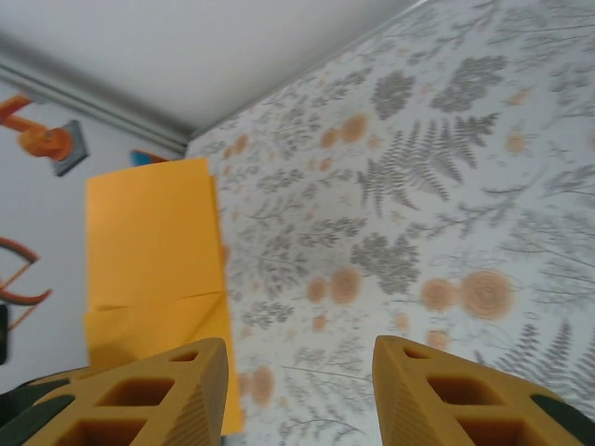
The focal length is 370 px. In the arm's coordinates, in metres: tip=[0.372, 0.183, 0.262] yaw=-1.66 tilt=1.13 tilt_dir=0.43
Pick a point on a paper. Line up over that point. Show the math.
Paper: at (158, 295)
Going straight down, the gripper lands at: (563, 377)
Offset right in the image ≈ -0.175 m
Offset up in the image ≈ 0.054 m
Image right, in the arm's axes = (cos(yaw), sin(yaw)) = (cos(-1.66), sin(-1.66)) = (-0.089, -0.996)
Image up, in the arm's axes = (-sin(yaw), cos(yaw)) = (0.996, -0.089)
Move = offset right * image right + offset up * image up = -0.175 * (-0.089, -0.996) + 0.054 * (0.996, -0.089) = (0.069, 0.169) m
Goal = tip + move = (0.372, 0.183) + (0.069, 0.169) = (0.441, 0.352) m
Distance to move = sqrt(0.069^2 + 0.169^2) = 0.183 m
Lined up to begin with (within 0.02 m)? 0.183 >= 0.02, so no
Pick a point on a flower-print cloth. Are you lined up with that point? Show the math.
Flower-print cloth: at (407, 190)
Going straight down, the gripper lands at: (563, 377)
Offset right in the image ≈ -0.088 m
Offset up in the image ≈ 0.181 m
Image right, in the arm's axes = (cos(yaw), sin(yaw)) = (cos(-1.66), sin(-1.66)) = (-0.089, -0.996)
Image up, in the arm's axes = (-sin(yaw), cos(yaw)) = (0.996, -0.089)
Move = offset right * image right + offset up * image up = -0.088 * (-0.089, -0.996) + 0.181 * (0.996, -0.089) = (0.188, 0.072) m
Goal = tip + move = (0.372, 0.183) + (0.188, 0.072) = (0.560, 0.255) m
Distance to move = sqrt(0.188^2 + 0.072^2) = 0.201 m
Lined up (within 0.02 m)? 0.201 >= 0.02, so no
